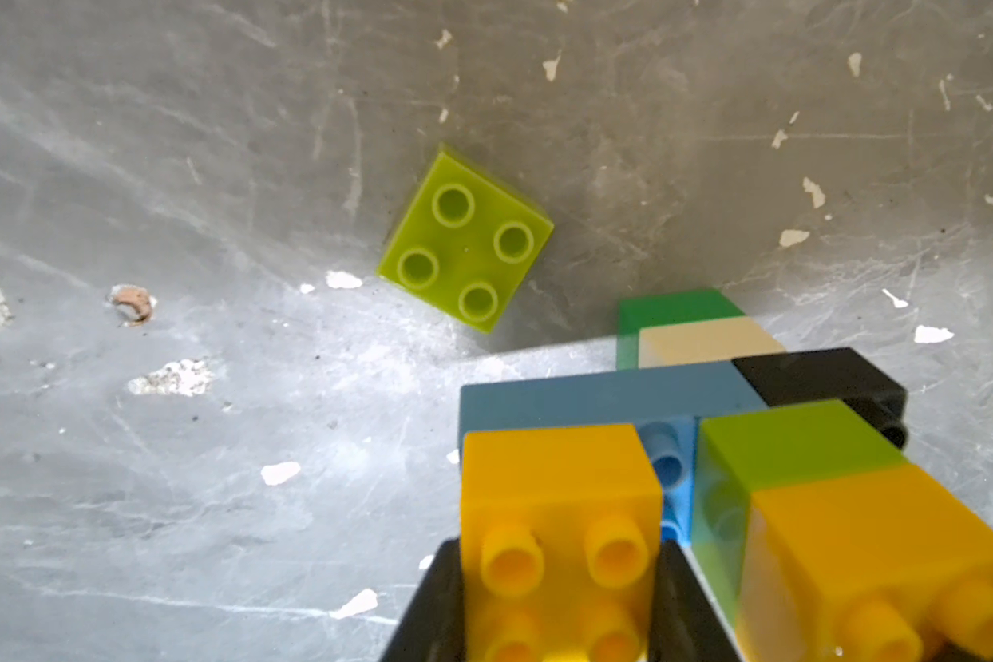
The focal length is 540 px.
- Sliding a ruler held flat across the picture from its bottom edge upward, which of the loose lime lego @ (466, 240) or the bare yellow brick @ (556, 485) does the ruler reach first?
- the bare yellow brick
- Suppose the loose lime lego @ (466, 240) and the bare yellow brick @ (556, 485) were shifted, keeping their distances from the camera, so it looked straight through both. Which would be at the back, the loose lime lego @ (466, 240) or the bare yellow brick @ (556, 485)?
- the loose lime lego
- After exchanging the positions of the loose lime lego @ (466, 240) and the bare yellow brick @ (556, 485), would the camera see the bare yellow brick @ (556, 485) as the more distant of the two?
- yes
